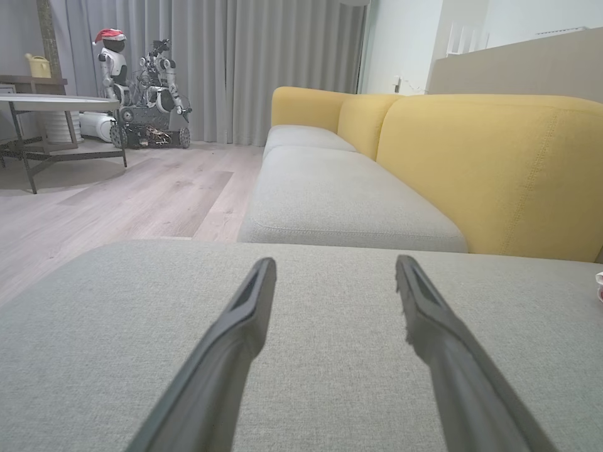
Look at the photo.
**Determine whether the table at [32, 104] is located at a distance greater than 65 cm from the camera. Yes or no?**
yes

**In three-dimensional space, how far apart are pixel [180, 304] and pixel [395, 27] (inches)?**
Around 108.0 in.

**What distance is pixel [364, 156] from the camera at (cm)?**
153.4 cm, roughly.

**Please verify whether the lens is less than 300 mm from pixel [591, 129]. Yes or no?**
no

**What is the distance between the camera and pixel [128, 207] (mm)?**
Its depth is about 1622 mm.

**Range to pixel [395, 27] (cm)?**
I'd say 237.1 cm.

